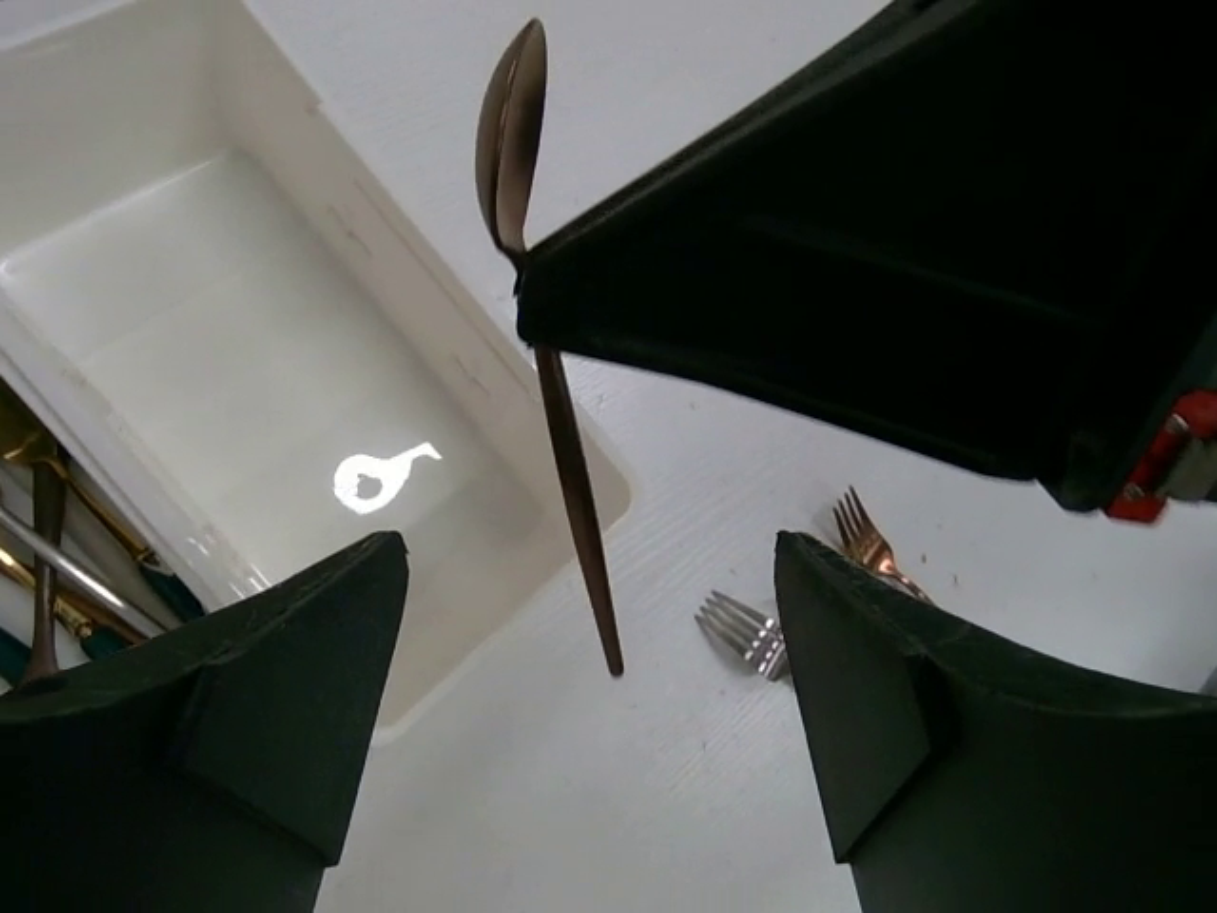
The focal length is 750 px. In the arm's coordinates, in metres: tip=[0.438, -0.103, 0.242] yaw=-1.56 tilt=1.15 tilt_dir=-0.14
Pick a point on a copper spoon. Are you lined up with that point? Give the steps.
Copper spoon: at (514, 105)
Spot straight below the gripper: (455, 605)
Gap right in the picture ≈ -0.026 m (measured parallel to the ground, though from here the point appears right of the landing spot)
Gap up in the picture ≈ 0.055 m
Picture right, in the arm's axes = (cos(yaw), sin(yaw)) = (cos(-1.56), sin(-1.56)) = (0.011, -1.000)
Picture up, in the arm's axes = (-sin(yaw), cos(yaw)) = (1.000, 0.011)
Move = gap right × picture right + gap up × picture up = -0.026 × (0.011, -1.000) + 0.055 × (1.000, 0.011) = (0.055, 0.027) m
Goal = tip + move = (0.438, -0.103) + (0.055, 0.027) = (0.493, -0.076) m
Distance to move = √(0.055² + 0.027²) = 0.061 m
Lined up (within 0.02 m)? 0.061 ≥ 0.02, so no
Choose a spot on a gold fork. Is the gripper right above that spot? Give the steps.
Gold fork: at (864, 543)
Spot straight below the gripper: (455, 605)
Gap right in the picture ≈ 0.235 m
Gap up in the picture ≈ 0.037 m
Picture right, in the arm's axes = (cos(yaw), sin(yaw)) = (cos(-1.56), sin(-1.56)) = (0.011, -1.000)
Picture up, in the arm's axes = (-sin(yaw), cos(yaw)) = (1.000, 0.011)
Move = gap right × picture right + gap up × picture up = 0.235 × (0.011, -1.000) + 0.037 × (1.000, 0.011) = (0.040, -0.235) m
Goal = tip + move = (0.438, -0.103) + (0.040, -0.235) = (0.478, -0.338) m
Distance to move = √(0.040² + (-0.235)²) = 0.238 m
Lined up (within 0.02 m)? 0.238 ≥ 0.02, so no
